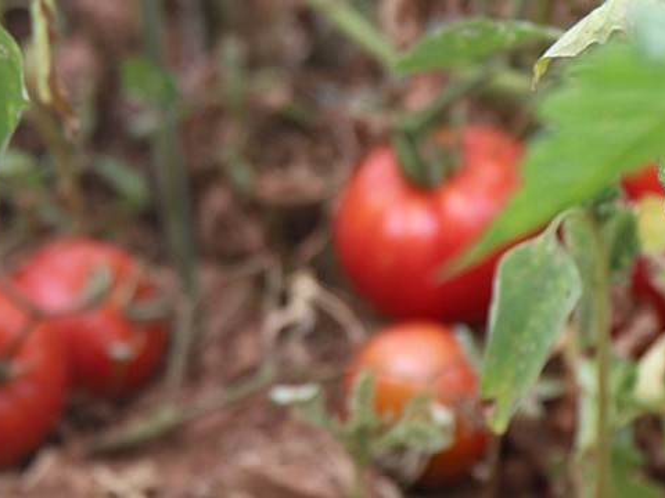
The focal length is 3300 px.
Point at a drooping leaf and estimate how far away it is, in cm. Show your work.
Pixel: (527, 321)
Opposite edges: (493, 428), (563, 220)
Size in pixels = √((563 − 493)² + (428 − 220)²) = 219 px
Real size ≈ 7.0 cm
Depth = focal length × real size / size in pixels = 3300 × 7.0 / 219 = 105.5 cm
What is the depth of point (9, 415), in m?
1.443
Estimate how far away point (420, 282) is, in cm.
143.4
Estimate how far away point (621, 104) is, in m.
0.559
